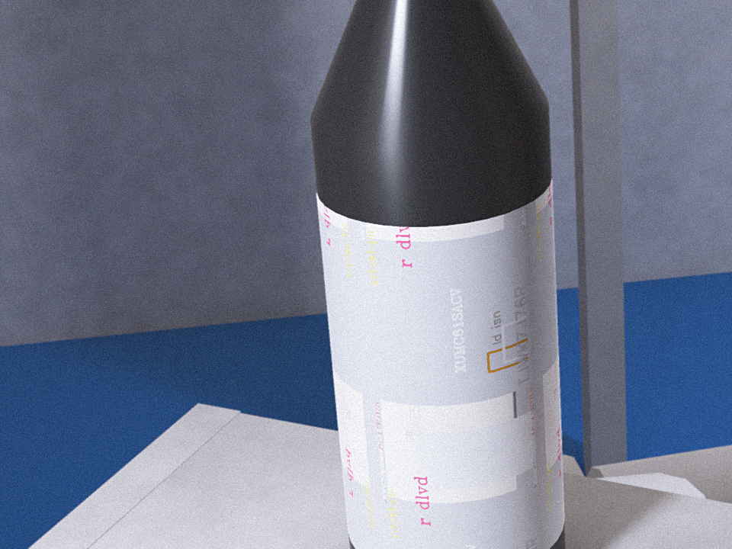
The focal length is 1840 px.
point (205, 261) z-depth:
157.6 in
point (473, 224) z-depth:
19.0 in
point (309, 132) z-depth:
153.6 in
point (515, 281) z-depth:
19.5 in
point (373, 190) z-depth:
18.9 in
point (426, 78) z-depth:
18.6 in
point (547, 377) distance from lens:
20.3 in
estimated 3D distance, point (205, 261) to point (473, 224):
139.4 in
